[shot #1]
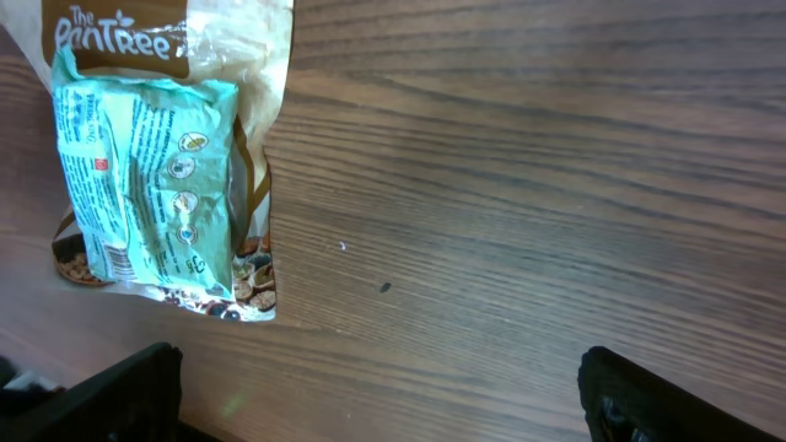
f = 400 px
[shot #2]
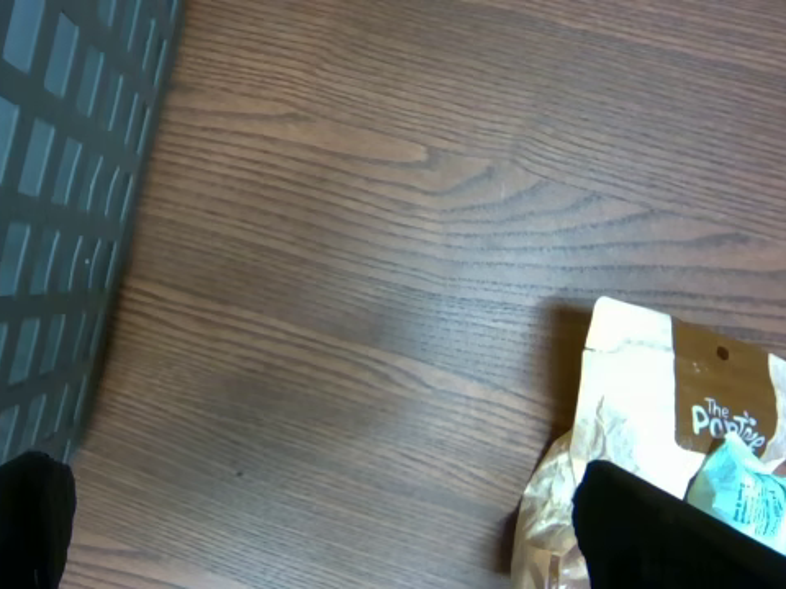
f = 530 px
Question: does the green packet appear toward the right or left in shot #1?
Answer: left

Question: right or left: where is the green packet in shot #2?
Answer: right

